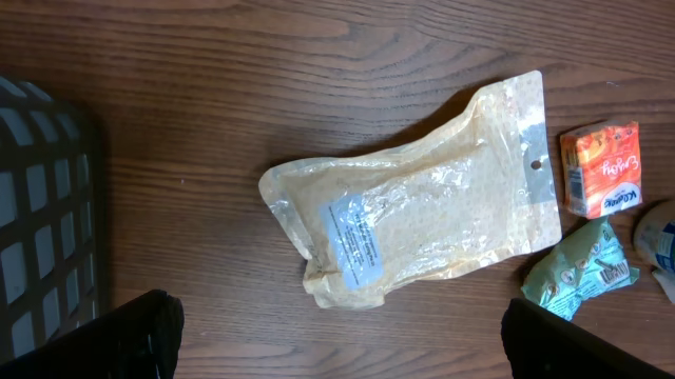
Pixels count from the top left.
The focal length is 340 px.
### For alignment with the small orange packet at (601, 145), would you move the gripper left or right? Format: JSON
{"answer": "right"}

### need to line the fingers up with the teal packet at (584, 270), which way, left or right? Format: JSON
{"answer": "right"}

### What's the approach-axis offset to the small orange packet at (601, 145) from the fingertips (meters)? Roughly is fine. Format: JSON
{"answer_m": 0.19}

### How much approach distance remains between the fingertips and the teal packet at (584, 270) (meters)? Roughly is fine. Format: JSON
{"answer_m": 0.16}

